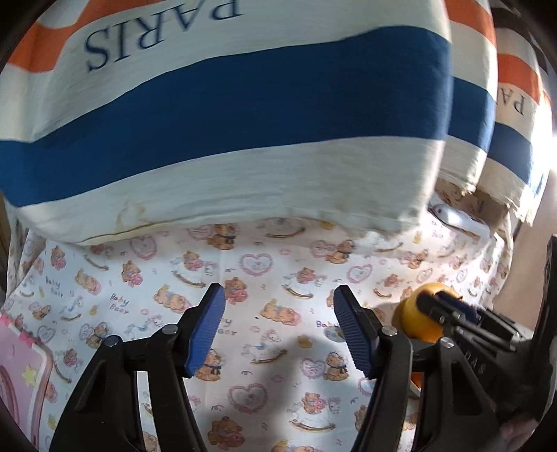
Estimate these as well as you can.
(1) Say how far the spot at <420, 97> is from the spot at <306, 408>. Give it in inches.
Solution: ~9.5 in
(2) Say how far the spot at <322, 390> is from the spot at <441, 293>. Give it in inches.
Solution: ~5.9 in
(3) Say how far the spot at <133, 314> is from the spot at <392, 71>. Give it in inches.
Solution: ~12.0 in
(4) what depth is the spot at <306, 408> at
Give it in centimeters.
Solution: ~14.6 cm
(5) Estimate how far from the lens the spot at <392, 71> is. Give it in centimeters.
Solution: ~7.0 cm
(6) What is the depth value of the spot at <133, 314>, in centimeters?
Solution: ~19.2 cm
